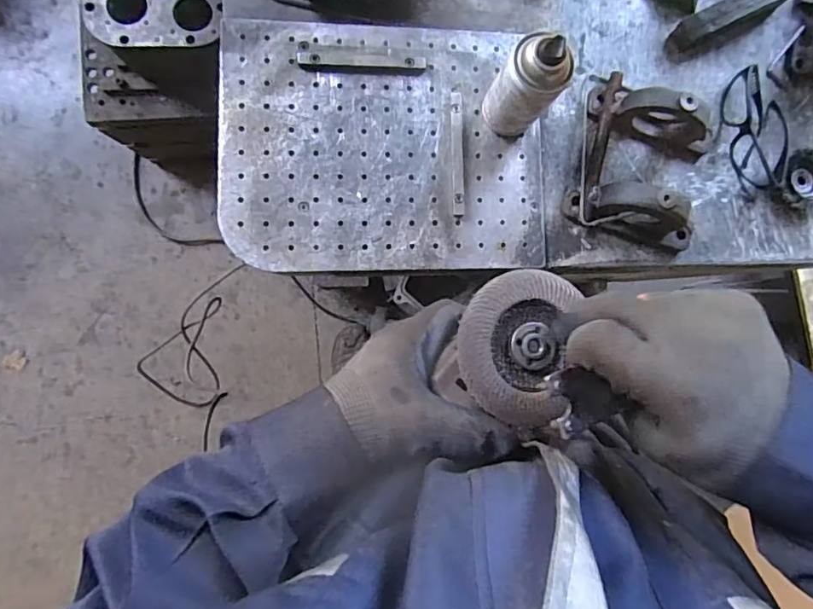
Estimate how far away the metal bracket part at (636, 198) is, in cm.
59.4
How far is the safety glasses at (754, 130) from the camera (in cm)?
65.3
